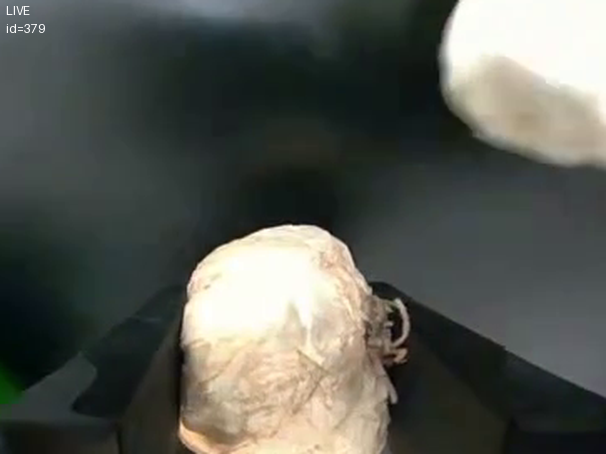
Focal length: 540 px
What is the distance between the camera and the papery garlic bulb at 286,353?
Around 8.0 cm
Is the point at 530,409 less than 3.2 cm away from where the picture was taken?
No
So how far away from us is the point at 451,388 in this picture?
Around 7.5 cm
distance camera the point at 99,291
Around 14.3 cm
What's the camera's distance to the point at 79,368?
Around 6.7 cm
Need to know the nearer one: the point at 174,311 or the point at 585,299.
The point at 174,311
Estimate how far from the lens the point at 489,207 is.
Around 12.3 cm
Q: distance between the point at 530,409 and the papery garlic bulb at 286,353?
Around 3.2 cm
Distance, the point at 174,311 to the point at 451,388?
Around 4.4 cm
